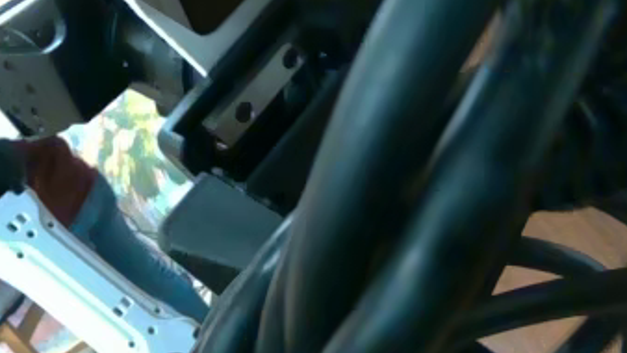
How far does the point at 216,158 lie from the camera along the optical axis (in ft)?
0.532

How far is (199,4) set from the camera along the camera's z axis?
13.8 centimetres

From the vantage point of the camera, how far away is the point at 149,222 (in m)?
2.582

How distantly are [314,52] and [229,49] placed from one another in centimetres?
2.3

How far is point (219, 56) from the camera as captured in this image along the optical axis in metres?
0.161

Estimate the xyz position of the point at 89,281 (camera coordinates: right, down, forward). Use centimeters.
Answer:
(-17.3, 8.1, 44.9)

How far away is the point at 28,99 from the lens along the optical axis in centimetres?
25.7

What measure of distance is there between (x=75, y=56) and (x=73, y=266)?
0.850 feet

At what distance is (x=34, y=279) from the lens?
439 mm

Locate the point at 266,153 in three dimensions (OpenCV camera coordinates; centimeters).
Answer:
(-1.4, -0.7, 17.1)

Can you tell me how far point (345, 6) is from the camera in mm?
156

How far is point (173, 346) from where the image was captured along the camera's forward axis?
1.513 feet

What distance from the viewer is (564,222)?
636 mm

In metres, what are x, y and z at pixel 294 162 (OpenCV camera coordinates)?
(-0.006, -0.004, 0.173)

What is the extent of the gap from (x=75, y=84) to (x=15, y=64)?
0.105ft
